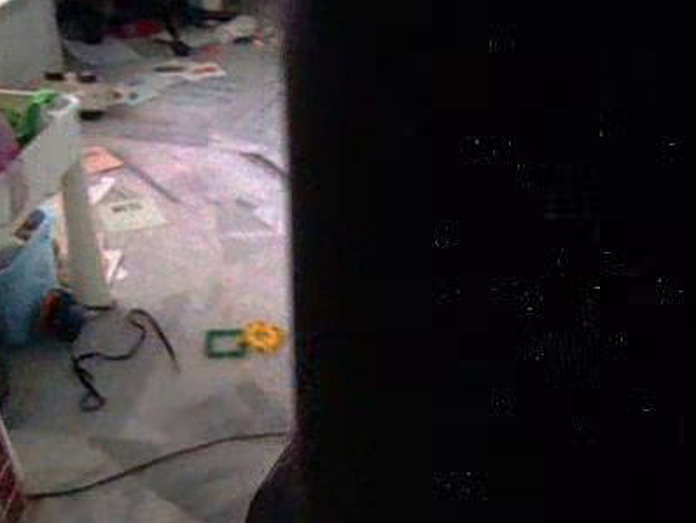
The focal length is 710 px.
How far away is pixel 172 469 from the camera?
3.501ft

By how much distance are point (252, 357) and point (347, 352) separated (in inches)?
48.92

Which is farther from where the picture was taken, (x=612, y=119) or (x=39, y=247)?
(x=39, y=247)

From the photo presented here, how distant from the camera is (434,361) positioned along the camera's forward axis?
61mm

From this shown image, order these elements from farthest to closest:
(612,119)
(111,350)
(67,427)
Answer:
(111,350) > (67,427) > (612,119)

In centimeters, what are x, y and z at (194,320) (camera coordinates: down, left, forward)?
(11.4, 28.7, 135.3)

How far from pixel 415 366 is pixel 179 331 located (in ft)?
4.298

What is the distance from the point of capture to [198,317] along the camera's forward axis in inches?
53.68

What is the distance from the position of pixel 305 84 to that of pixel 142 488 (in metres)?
1.079

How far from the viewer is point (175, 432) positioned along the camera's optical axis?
1.128 metres

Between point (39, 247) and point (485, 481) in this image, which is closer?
point (485, 481)

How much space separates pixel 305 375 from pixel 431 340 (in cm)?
1.1

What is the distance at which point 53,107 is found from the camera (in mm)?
1107

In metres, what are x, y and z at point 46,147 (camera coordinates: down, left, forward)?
(-0.163, 0.437, 1.063)

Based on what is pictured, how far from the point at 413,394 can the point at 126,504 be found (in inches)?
41.65

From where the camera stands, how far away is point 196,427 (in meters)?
1.138

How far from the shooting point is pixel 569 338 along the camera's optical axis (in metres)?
0.060

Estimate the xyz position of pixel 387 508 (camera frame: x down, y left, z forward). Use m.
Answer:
(0.023, -0.004, 0.064)

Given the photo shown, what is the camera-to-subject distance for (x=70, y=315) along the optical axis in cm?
125.4

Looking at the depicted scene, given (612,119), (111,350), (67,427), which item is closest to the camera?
(612,119)

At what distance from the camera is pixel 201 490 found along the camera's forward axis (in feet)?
3.411
